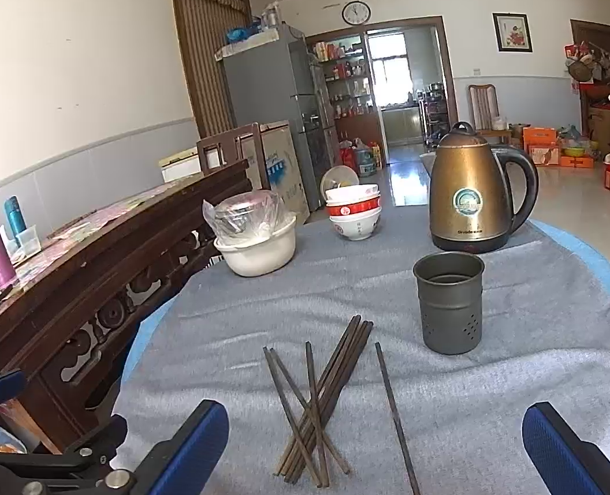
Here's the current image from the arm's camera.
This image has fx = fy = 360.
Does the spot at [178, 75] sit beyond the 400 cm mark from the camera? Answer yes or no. no
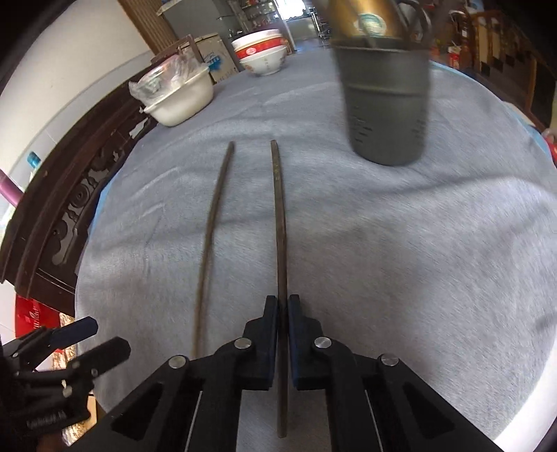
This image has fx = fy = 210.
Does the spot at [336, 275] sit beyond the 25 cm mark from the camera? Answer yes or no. no
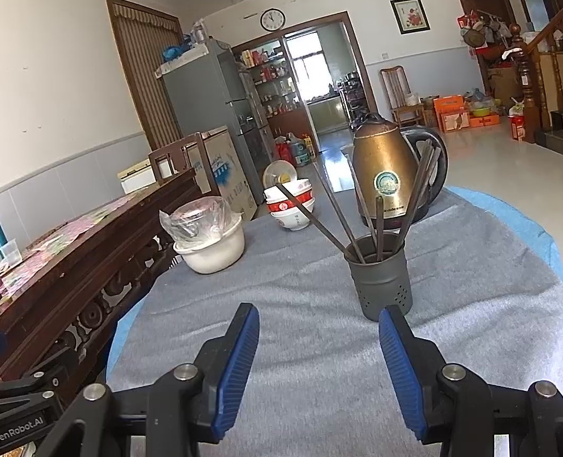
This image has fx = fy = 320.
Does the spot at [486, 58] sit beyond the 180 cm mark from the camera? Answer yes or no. yes
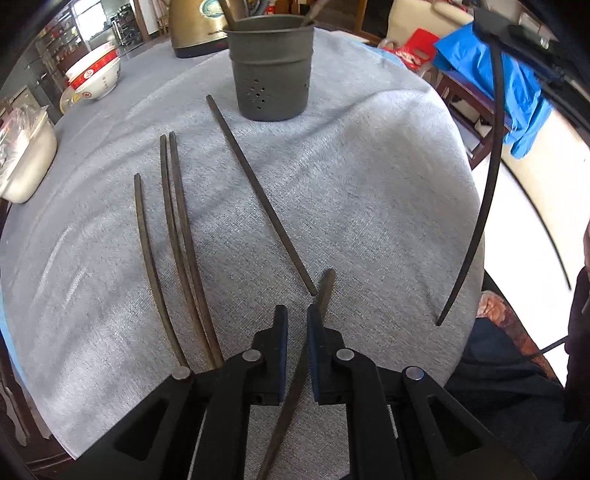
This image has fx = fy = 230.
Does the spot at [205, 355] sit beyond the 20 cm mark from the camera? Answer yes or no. no
